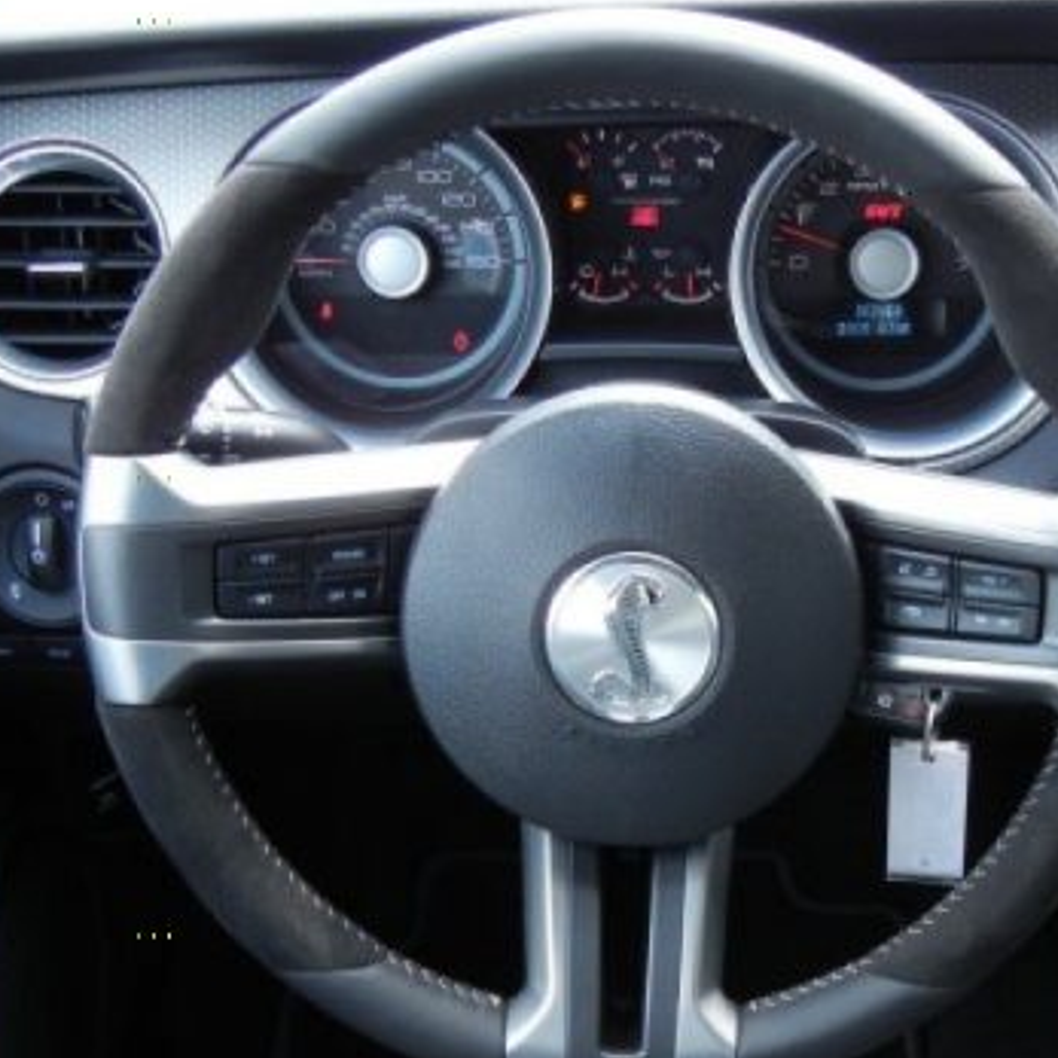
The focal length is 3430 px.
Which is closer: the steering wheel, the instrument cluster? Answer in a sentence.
Looking at the steering wheel and the instrument cluster, the camera sits closer to the steering wheel.

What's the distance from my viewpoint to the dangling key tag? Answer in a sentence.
From the viewpoint of this photo, the dangling key tag is 132 centimetres away.

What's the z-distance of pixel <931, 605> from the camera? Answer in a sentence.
The distance from the camera to pixel <931, 605> is 124 centimetres.

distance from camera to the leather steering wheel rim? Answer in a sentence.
In this image, the depth of the leather steering wheel rim is roughly 120 centimetres.

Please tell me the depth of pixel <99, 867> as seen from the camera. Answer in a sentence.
From where the picture was taken, pixel <99, 867> is about 172 centimetres away.

